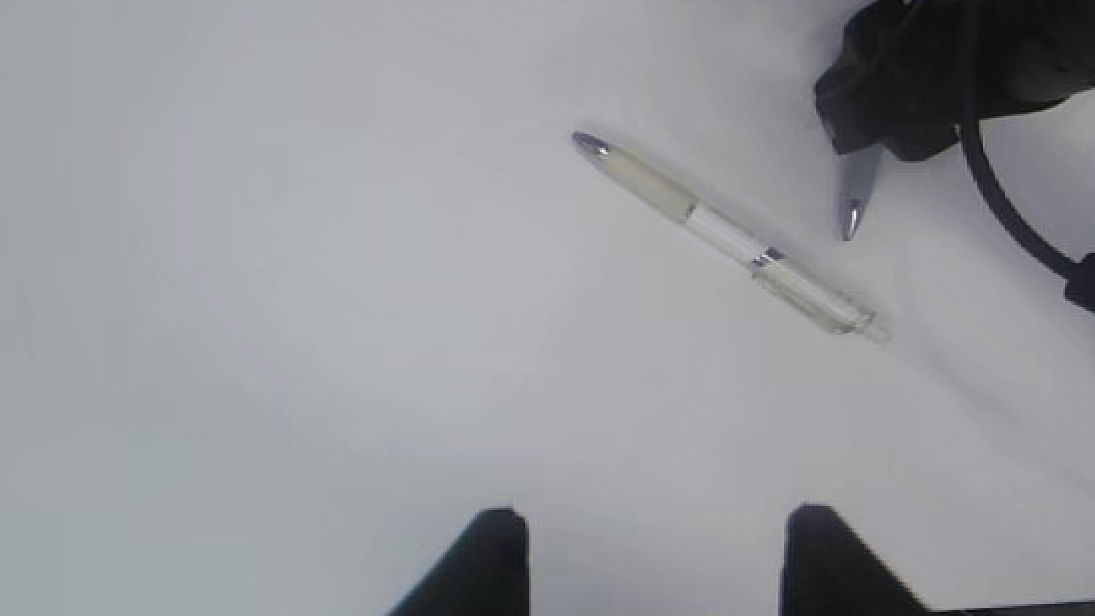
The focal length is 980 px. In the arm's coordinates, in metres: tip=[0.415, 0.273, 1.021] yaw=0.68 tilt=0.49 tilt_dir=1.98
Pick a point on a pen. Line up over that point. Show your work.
Pen: at (778, 274)
Spot straight below the gripper: (550, 473)
Error right in the picture: about 0.086 m
Error up in the picture: about 0.077 m
Picture right, in the arm's axes = (cos(yaw), sin(yaw)) = (cos(0.68), sin(0.68)) = (0.778, 0.629)
Picture up, in the arm's axes = (-sin(yaw), cos(yaw)) = (-0.629, 0.778)
Move = error right * picture right + error up * picture up = 0.086 * (0.778, 0.629) + 0.077 * (-0.629, 0.778) = (0.018, 0.114) m
Target = tip + move = (0.415, 0.273) + (0.018, 0.114) = (0.433, 0.387) m
Length of the move = sqrt(0.018^2 + 0.114^2) = 0.115 m
Lined up before moving (within 0.02 m)? 0.115 >= 0.02, so no
